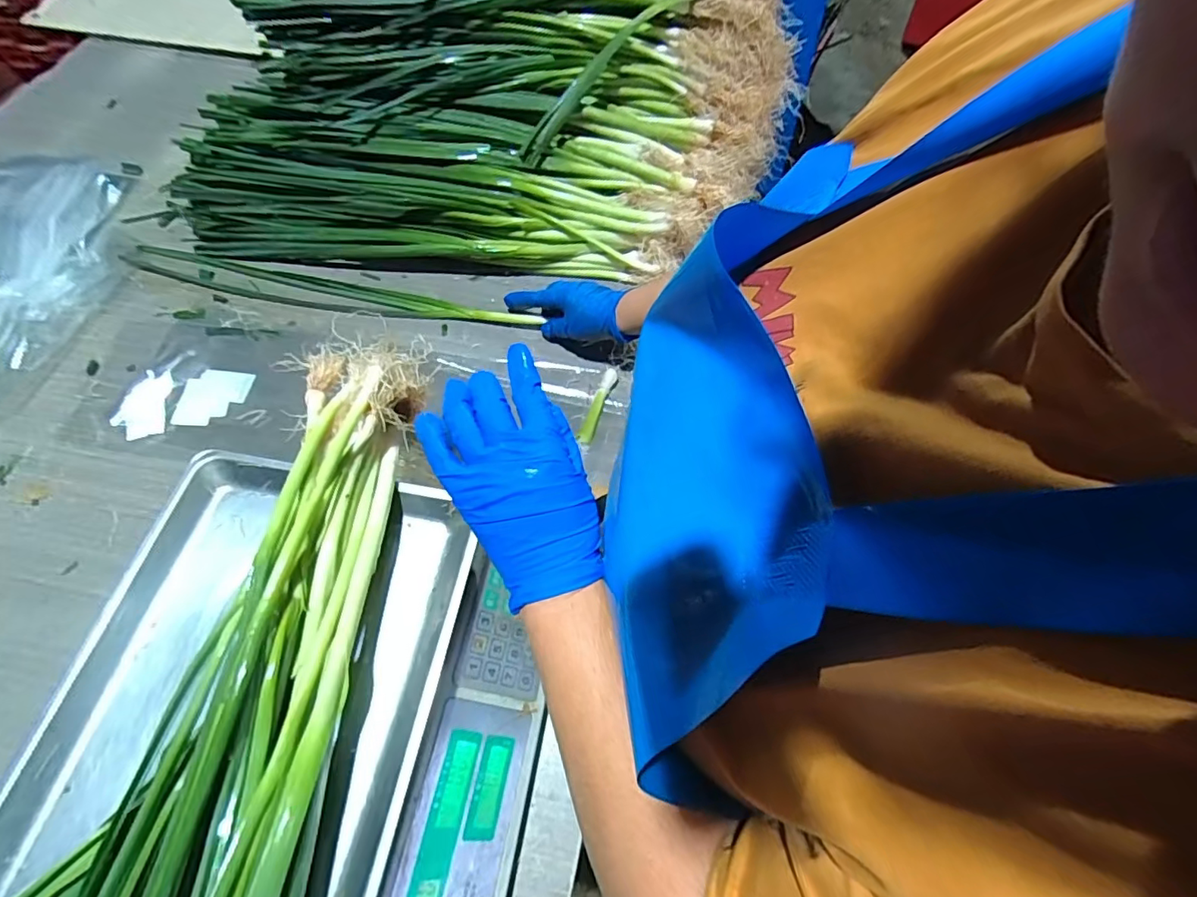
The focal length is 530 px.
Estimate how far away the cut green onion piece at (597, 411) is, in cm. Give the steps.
Endpoints: (615, 368), (580, 445)
Real span ~ 9.9 cm
Span in pixels = sqrt((615 - 580)**2 + (445 - 368)**2) = 85 px
Distance from the camera = focal length * real span / span in pixels = 530 * 9.9 / 85 = 61.7 cm
